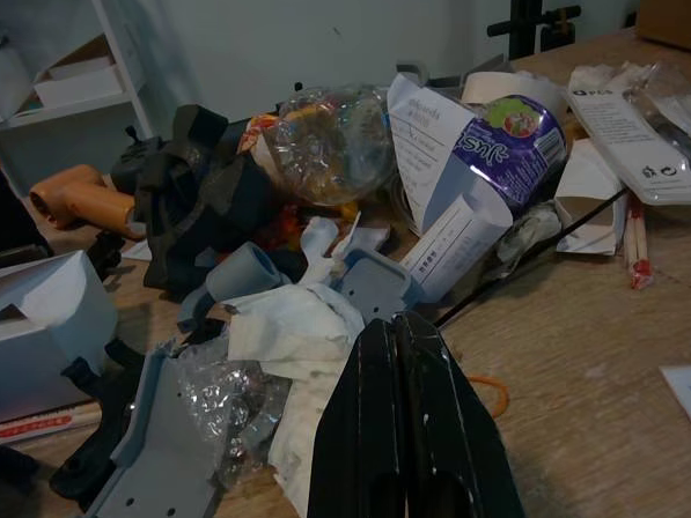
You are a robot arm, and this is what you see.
camera depth of the purple packet located at (x=512, y=153): 11.0 in
estimated depth of the point at (x=302, y=361): 7.6 in
the point at (x=337, y=438) z-depth: 2.8 in
the point at (x=360, y=172) z distance from camera: 10.1 in
camera range to the point at (x=182, y=364): 8.3 in
the point at (x=220, y=205) depth: 10.0 in
